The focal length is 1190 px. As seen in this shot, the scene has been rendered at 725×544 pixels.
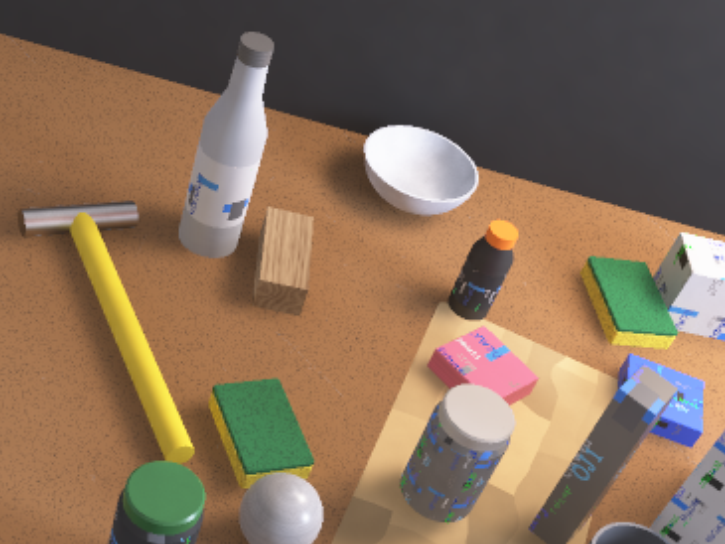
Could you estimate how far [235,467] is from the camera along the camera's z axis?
99.0cm

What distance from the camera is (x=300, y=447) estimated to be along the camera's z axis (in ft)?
3.289

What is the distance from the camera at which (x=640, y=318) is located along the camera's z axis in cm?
126.6

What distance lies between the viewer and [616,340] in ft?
4.123

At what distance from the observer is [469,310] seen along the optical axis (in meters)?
1.217

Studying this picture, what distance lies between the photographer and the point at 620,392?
92.0cm

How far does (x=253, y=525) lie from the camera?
0.909m

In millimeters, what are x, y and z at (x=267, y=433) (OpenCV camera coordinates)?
(-81, 138, 1003)

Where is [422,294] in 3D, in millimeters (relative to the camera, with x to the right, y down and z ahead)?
(62, 24, 1235)

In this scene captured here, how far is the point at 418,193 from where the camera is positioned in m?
1.356

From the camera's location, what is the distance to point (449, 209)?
1307 millimetres
